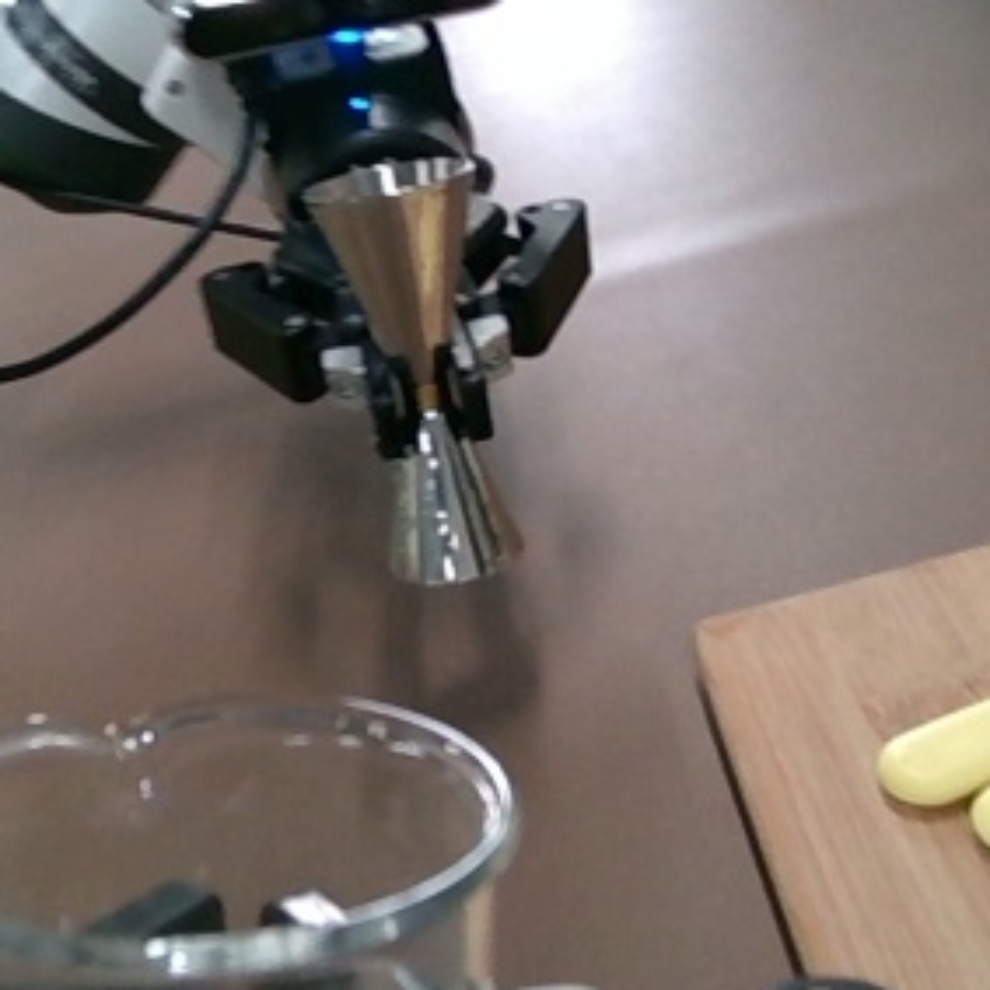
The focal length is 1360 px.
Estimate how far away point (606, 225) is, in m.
0.711
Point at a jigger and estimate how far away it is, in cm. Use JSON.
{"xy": [390, 218], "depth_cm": 35.0}
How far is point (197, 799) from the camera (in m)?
0.158
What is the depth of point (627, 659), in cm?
42.1
